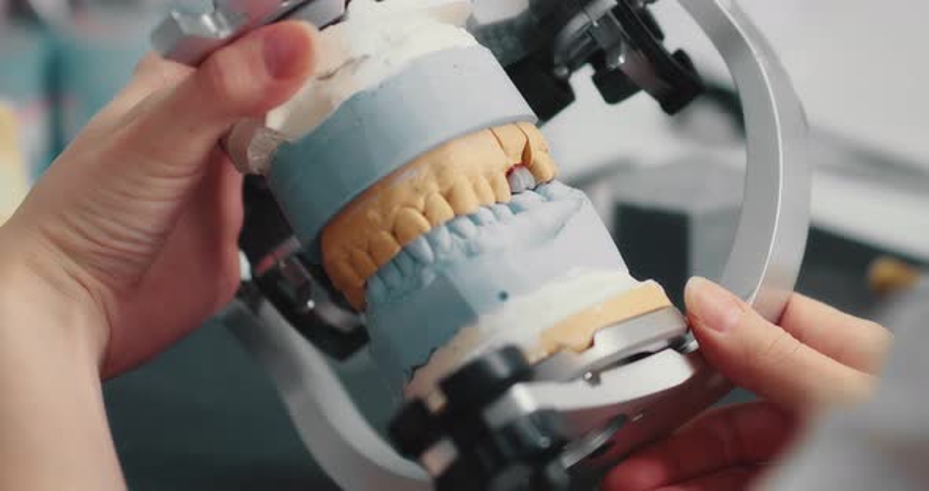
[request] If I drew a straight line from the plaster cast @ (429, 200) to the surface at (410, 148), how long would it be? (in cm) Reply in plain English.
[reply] Around 1.3 centimetres, point to point.
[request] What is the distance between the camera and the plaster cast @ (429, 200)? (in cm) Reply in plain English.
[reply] Approximately 38.3 centimetres.
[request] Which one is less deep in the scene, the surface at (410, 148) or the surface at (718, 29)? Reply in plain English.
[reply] Closer: the surface at (410, 148)
